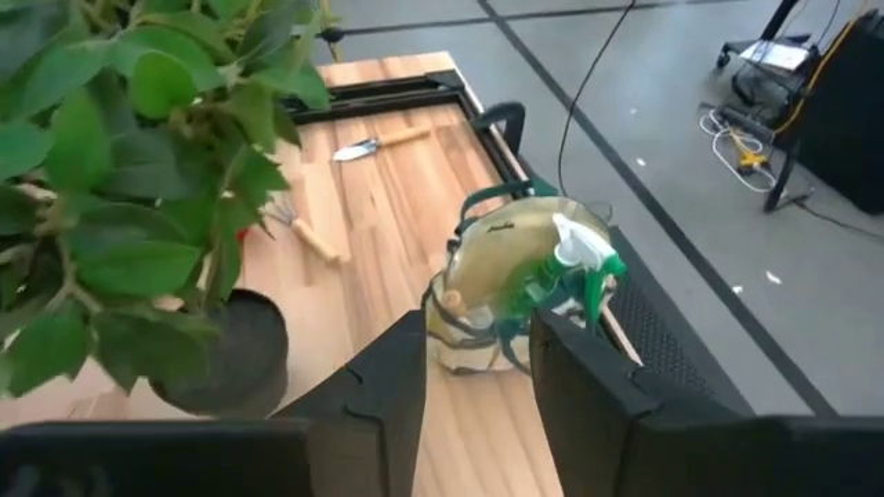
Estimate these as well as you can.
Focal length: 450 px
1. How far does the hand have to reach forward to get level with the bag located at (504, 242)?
36.9 centimeters
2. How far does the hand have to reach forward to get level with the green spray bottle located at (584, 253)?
28.7 centimeters
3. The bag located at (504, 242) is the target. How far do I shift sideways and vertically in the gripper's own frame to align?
6.2 centimeters to the right, then 10.8 centimeters down
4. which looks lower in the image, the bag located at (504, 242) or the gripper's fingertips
the gripper's fingertips
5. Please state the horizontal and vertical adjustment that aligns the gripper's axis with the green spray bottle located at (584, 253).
12.4 centimeters to the right, then 9.0 centimeters down
